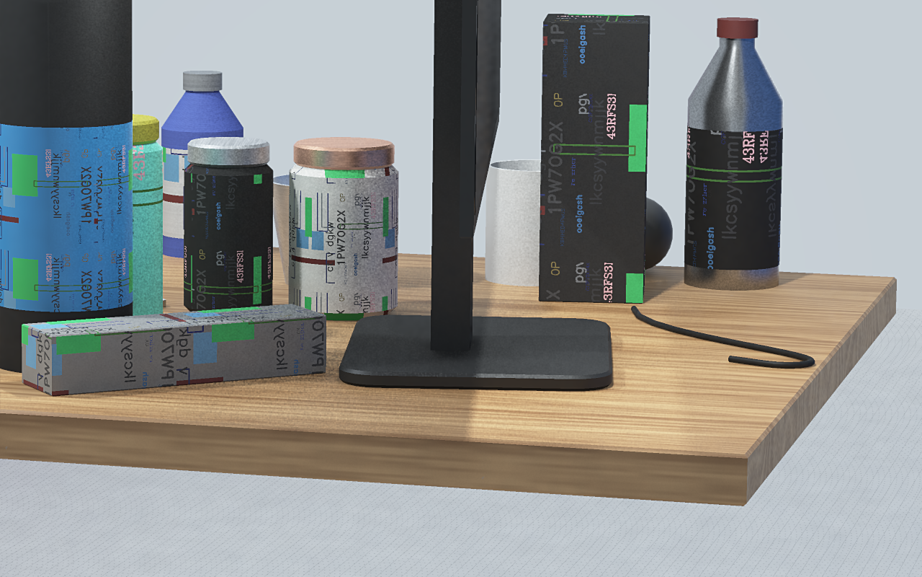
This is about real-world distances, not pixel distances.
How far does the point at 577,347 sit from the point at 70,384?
0.339 metres

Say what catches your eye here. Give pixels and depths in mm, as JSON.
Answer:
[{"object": "jar", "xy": [227, 224], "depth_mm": 2435}, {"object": "monitor", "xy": [452, 327], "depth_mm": 2280}]

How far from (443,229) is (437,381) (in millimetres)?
117

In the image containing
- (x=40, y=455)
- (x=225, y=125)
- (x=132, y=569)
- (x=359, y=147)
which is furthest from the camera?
(x=132, y=569)

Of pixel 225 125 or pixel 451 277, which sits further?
pixel 225 125

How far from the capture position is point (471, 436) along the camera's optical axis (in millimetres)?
2057

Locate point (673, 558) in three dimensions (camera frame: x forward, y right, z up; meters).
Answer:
(4.828, 0.287, -0.364)

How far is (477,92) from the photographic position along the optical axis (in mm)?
1998

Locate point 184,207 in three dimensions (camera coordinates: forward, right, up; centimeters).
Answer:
(245.5, -19.0, 5.6)

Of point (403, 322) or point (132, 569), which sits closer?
point (403, 322)

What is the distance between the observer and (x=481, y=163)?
2.113 m

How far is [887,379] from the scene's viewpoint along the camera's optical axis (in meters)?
6.180

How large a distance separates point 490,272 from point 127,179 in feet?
1.484

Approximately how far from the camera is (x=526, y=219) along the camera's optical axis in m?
2.605

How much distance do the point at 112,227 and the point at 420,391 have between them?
222mm

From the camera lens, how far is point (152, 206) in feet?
7.701

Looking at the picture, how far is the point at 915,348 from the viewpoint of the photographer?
21.329 feet

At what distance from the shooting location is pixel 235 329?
2216mm
